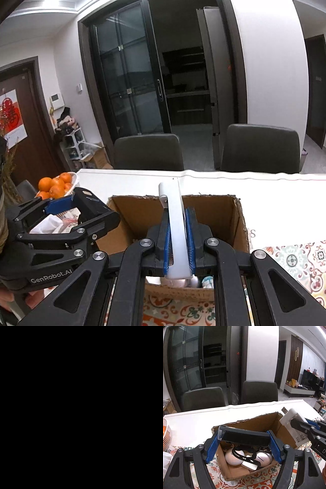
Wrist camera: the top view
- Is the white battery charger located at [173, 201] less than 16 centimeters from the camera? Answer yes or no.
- yes
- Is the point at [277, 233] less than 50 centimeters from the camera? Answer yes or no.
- yes
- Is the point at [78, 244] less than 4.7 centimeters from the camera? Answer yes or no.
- no
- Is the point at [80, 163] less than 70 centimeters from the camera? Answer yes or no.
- no
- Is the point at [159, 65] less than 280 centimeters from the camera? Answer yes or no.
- yes
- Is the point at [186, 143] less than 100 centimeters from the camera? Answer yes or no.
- no
